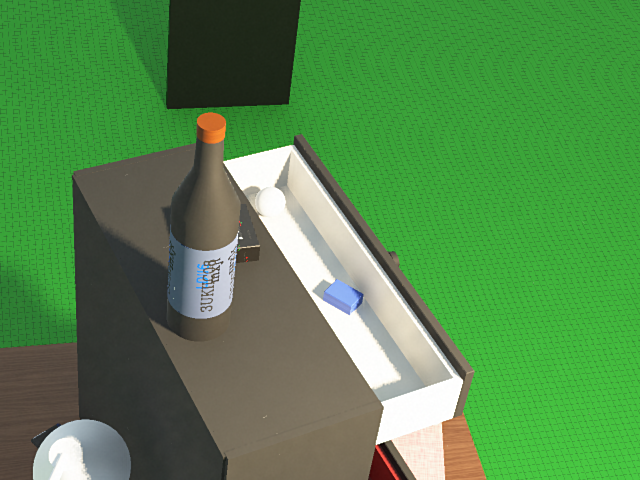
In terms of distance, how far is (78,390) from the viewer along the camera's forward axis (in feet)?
6.667

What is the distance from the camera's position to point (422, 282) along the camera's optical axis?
3.509 m

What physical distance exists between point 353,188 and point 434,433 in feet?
5.534

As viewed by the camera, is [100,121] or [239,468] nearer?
[239,468]

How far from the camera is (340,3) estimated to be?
442.2 cm

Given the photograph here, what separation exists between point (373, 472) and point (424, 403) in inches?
14.07

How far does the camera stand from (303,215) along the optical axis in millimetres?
1862

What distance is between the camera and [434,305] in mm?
3452

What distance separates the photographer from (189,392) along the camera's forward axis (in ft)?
4.876

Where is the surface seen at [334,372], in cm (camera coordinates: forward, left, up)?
(153.1, -1.7, -15.4)

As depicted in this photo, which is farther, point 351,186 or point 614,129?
point 614,129

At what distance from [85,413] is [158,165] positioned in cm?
47.8

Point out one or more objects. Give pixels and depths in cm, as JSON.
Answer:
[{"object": "block", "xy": [343, 297], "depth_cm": 172.8}, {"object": "ball", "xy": [270, 202], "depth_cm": 182.1}]

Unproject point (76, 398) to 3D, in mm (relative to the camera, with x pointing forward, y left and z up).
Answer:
(2104, 390, -254)

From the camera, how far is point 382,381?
1.656 m

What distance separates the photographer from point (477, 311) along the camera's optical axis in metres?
3.453

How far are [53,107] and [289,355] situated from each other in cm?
249.7
